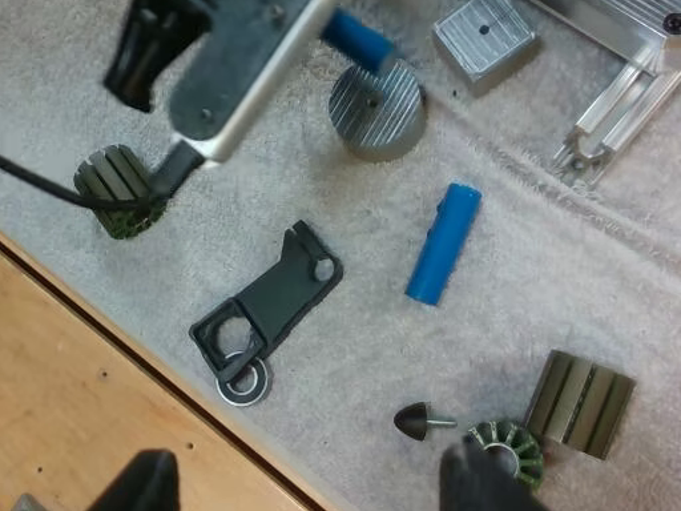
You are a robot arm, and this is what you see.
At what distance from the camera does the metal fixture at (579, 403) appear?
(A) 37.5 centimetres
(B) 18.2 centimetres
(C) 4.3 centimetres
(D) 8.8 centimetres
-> A
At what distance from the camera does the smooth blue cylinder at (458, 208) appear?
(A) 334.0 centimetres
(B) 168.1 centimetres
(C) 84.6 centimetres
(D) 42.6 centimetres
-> D
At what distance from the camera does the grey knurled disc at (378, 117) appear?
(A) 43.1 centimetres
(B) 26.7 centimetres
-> A
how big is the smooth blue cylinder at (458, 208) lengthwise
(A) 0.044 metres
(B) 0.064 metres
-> B
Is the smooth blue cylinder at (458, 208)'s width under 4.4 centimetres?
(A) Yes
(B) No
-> A
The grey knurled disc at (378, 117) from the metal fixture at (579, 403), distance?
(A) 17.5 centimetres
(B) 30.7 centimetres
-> A
